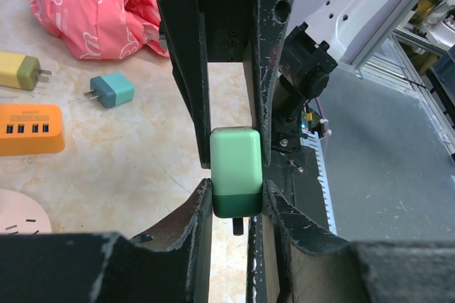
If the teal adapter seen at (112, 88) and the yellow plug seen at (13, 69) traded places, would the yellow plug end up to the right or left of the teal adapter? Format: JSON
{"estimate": "right"}
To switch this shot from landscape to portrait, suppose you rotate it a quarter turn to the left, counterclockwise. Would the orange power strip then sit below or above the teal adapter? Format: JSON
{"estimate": "below"}
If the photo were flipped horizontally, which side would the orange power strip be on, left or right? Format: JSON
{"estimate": "right"}
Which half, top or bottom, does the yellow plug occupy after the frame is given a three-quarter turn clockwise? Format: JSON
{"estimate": "bottom"}
